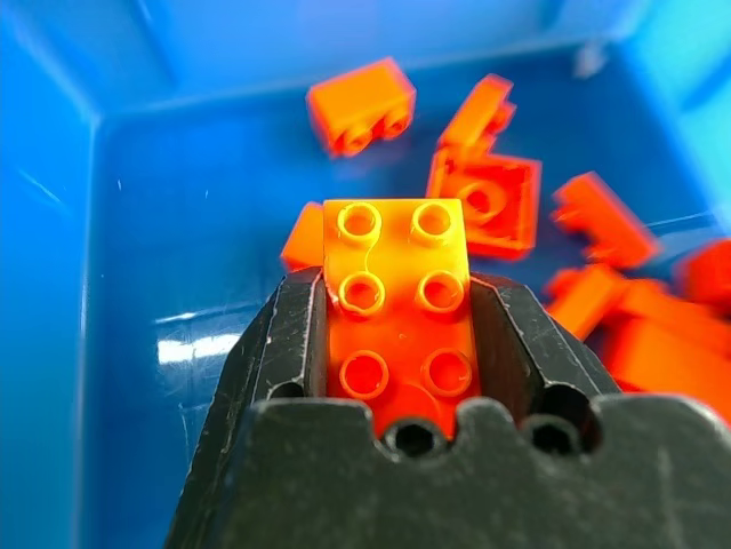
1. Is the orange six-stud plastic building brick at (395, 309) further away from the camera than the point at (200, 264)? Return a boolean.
false
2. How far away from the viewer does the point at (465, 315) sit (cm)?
The point at (465, 315) sits about 9.7 centimeters away.
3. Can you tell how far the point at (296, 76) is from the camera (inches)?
Roughly 6.5 inches from the viewpoint.
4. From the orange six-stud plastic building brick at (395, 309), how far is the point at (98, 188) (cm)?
Best guess: 12.2 centimeters.
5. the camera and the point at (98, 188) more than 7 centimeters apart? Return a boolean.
true
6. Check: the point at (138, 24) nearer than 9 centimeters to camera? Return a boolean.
false
